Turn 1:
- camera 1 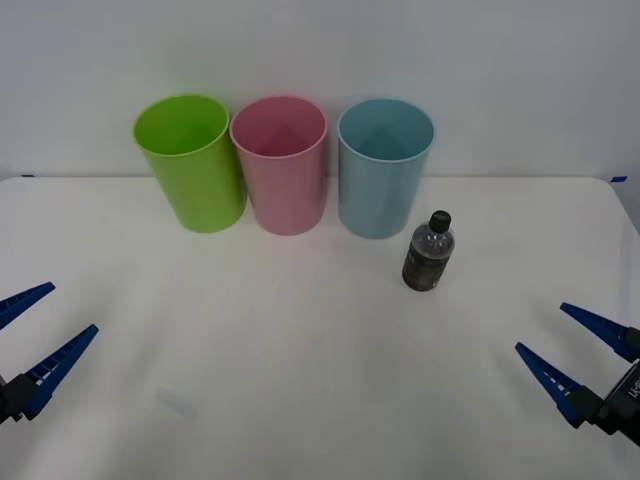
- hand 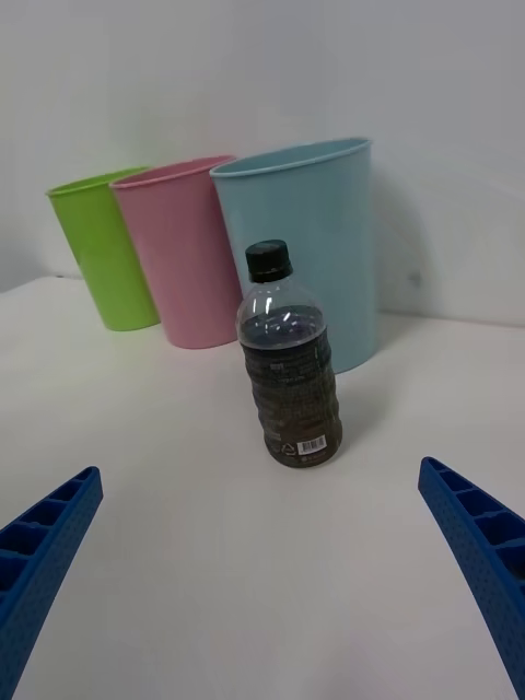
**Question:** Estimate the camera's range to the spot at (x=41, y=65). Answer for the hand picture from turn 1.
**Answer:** 28.5 in

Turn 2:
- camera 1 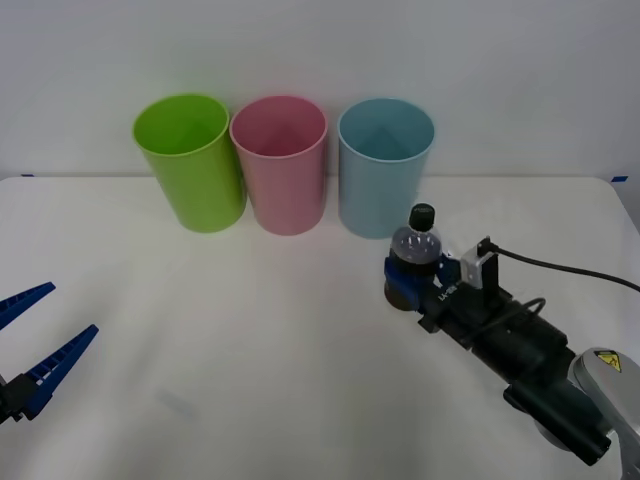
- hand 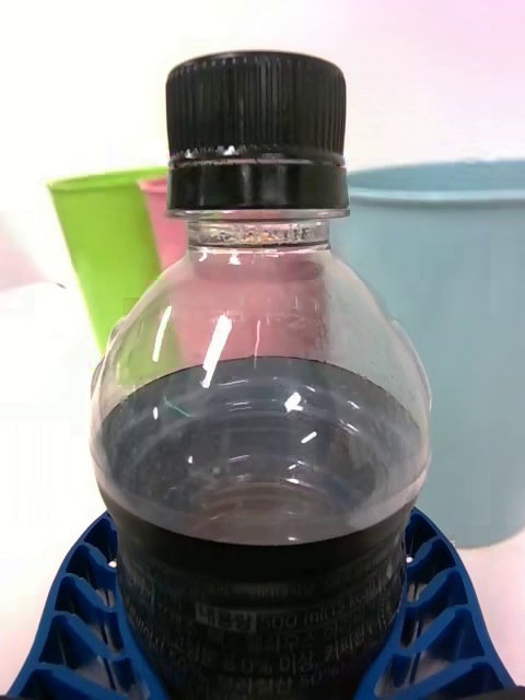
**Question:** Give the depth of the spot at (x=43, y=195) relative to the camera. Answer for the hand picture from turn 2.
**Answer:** 30.9 in

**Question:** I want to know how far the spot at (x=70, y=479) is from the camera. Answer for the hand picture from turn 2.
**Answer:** 15.0 in

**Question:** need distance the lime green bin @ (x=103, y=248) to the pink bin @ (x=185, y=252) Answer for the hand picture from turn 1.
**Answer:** 6.7 in

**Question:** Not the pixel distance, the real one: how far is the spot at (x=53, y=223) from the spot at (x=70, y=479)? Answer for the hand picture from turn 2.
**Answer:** 23.7 in

